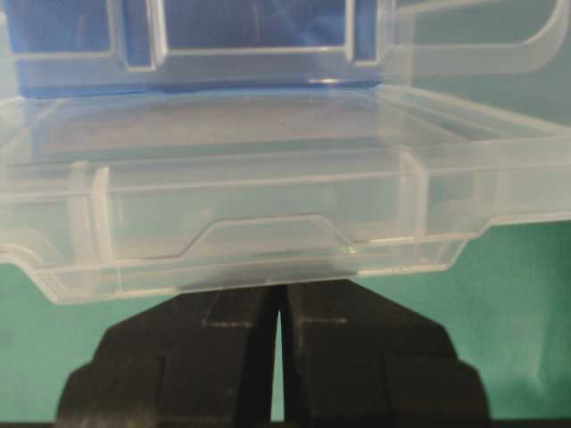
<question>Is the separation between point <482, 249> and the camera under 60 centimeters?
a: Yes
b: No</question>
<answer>a</answer>
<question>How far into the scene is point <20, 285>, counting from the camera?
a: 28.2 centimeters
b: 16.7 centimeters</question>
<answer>a</answer>
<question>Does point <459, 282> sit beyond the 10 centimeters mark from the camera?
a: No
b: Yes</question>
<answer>b</answer>
